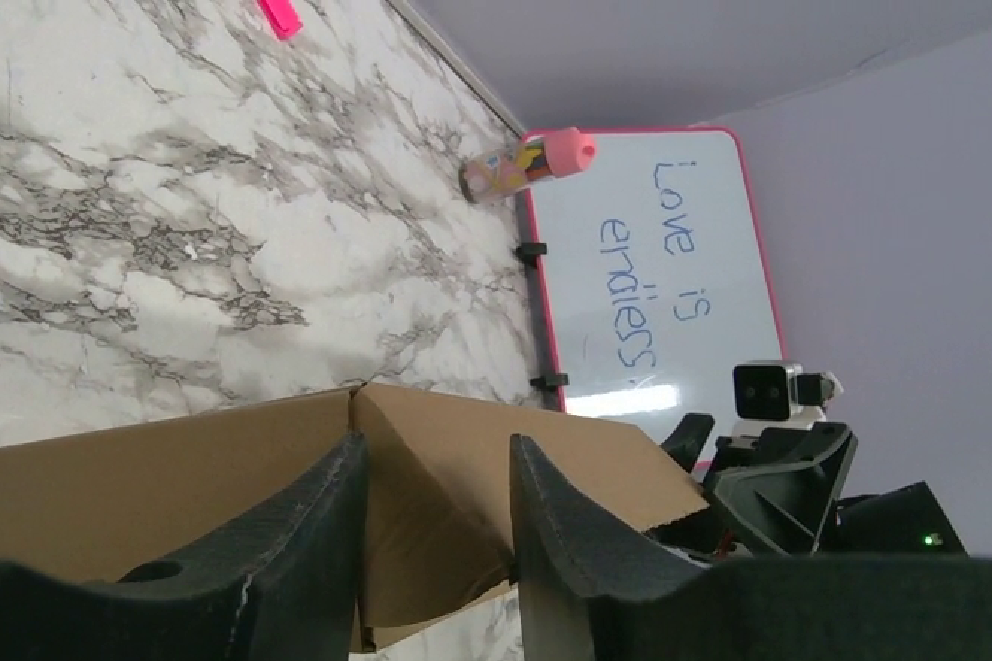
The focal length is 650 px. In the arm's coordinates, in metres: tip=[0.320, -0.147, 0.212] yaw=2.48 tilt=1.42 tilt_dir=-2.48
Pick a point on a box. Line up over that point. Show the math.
Box: pixel (87, 503)
Spot straight below the gripper: (427, 449)
Error right in the image ≈ -0.013 m
Error up in the image ≈ -0.003 m
Image right, in the arm's axes = (cos(yaw), sin(yaw)) = (cos(2.48), sin(2.48)) = (-0.789, 0.614)
Image up, in the arm's axes = (-sin(yaw), cos(yaw)) = (-0.614, -0.789)
Move = error right × image right + error up × image up = -0.013 × (-0.789, 0.614) + (-0.003) × (-0.614, -0.789) = (0.012, -0.006) m
Goal = tip + move = (0.320, -0.147) + (0.012, -0.006) = (0.332, -0.153) m
Length of the move = √(0.012² + (-0.006)²) = 0.013 m
Lined up before moving (within 0.02 m)? 0.013 < 0.02, so yes
